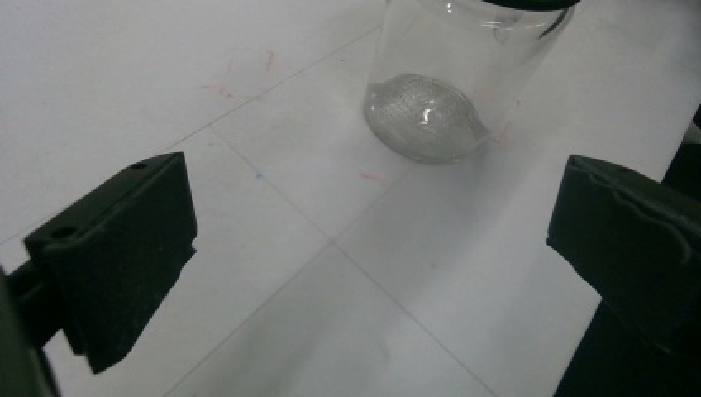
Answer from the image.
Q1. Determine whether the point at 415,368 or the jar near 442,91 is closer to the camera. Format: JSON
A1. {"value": "point at 415,368"}

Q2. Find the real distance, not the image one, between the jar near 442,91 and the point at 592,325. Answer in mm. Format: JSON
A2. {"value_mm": 149}

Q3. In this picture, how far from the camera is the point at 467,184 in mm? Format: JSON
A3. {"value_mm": 191}

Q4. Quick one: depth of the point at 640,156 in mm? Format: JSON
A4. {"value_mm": 220}

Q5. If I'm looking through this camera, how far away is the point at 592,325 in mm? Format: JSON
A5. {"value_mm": 161}

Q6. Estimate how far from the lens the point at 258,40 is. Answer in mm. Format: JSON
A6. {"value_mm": 230}

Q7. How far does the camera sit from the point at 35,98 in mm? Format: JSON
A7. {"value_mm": 184}

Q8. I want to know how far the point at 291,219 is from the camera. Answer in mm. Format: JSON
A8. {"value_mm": 167}

